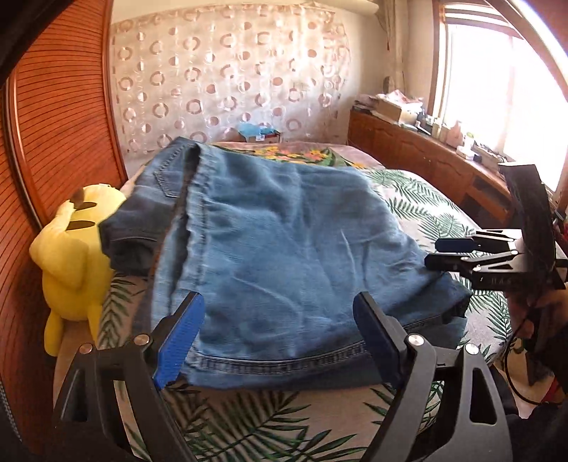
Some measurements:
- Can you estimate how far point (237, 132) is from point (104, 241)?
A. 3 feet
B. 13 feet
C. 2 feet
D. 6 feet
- D
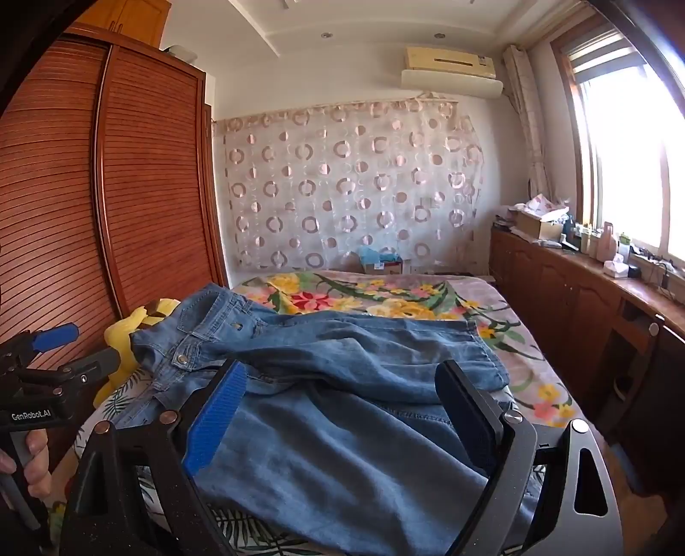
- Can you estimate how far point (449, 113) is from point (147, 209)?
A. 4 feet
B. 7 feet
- B
